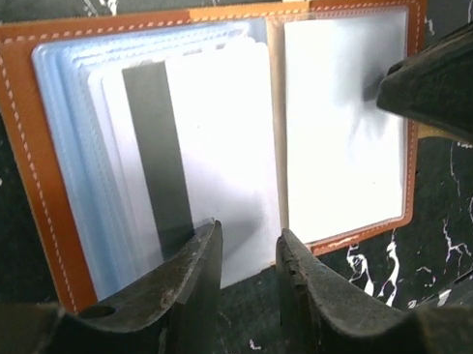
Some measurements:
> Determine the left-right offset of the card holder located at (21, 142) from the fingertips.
I'd say 63 mm to the left.
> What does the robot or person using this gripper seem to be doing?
Handling cards in a card holder
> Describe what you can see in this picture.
A black gripper is over an open brown card holder with white stitching and clear sleeves, lying on a black surface with white marbling, and a white card with a dark stripe is on its left side.
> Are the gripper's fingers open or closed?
Slightly open
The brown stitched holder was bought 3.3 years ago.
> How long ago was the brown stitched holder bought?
3.3 years ago
